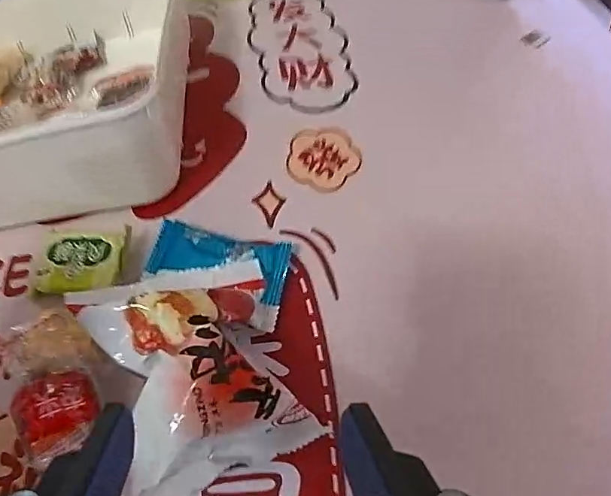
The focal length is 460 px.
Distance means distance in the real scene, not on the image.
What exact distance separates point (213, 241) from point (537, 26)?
430 mm

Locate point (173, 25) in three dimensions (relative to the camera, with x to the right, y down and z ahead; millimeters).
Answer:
(-84, -154, 279)

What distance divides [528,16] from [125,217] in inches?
18.43

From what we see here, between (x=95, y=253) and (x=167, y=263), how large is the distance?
0.046 metres

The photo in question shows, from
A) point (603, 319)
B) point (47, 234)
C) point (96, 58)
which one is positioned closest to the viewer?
point (603, 319)

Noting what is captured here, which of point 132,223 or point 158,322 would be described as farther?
point 132,223

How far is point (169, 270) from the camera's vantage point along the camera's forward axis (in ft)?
0.763

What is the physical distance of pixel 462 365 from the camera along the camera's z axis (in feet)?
0.736

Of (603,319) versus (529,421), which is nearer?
(529,421)

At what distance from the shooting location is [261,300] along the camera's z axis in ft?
0.744

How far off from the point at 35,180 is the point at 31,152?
2.7 centimetres

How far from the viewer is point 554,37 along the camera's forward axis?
0.407 metres

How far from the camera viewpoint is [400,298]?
24.5 centimetres

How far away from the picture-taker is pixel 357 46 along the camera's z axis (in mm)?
378

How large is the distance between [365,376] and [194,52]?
0.313m

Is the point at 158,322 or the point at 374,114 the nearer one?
the point at 158,322

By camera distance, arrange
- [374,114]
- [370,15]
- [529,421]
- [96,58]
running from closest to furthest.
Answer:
[529,421] < [374,114] < [96,58] < [370,15]

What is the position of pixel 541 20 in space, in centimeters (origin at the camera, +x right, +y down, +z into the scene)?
(27.4, -25.9, 42.6)

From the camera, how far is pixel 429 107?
0.331 meters

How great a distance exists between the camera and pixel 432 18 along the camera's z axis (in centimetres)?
41.1

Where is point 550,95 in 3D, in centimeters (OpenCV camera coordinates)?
(21.8, -13.7, 34.9)

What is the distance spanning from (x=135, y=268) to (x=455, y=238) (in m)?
0.190

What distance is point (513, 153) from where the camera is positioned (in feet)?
1.007
